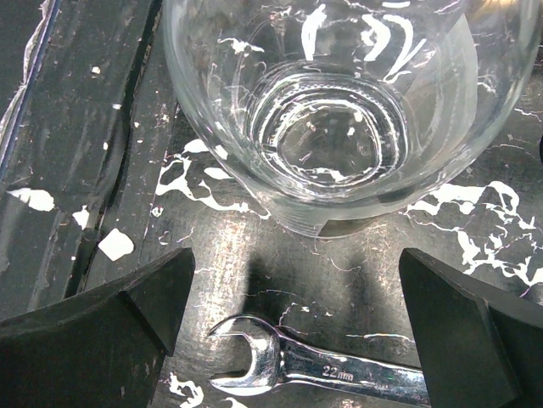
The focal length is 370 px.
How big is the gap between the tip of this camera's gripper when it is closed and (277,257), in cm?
6.9

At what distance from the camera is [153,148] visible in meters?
0.245

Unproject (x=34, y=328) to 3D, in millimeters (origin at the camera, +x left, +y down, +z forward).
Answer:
(45, 24, 73)

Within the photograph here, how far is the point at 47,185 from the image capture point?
0.796 ft

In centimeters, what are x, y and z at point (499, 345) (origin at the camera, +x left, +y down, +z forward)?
(-4.7, 2.9, 7.1)

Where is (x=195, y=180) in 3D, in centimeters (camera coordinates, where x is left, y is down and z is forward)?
(4.6, -1.4, 22.9)

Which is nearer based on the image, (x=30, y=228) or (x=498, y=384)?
(x=498, y=384)

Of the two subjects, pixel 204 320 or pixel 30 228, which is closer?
pixel 204 320

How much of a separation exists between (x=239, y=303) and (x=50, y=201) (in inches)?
5.38

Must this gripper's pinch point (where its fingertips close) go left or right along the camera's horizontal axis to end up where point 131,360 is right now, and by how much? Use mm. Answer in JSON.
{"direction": "left", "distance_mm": 46}

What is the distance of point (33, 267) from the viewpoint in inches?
9.28

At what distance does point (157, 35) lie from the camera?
0.262 metres

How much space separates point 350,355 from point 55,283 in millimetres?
183

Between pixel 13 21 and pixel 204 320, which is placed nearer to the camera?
pixel 204 320

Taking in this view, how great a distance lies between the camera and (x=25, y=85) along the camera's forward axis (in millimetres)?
251

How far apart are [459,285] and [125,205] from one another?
20.7cm

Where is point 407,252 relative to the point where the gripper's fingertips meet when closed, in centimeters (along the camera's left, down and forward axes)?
(-4.2, -0.2, -1.3)

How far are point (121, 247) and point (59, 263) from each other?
0.037 meters

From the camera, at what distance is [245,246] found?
220mm

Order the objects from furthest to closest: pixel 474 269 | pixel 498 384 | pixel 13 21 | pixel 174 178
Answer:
pixel 13 21 > pixel 174 178 > pixel 474 269 > pixel 498 384

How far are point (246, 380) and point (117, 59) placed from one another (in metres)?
0.218

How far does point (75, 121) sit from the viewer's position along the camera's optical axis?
24.8 cm

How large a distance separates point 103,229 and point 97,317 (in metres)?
0.171

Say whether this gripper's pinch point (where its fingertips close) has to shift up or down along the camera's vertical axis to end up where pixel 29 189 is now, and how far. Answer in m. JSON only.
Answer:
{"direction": "up", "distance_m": 0.030}

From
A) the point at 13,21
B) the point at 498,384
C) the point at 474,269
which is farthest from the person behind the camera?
the point at 13,21

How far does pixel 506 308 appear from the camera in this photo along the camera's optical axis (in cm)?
7.8

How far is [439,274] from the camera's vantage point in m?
0.104
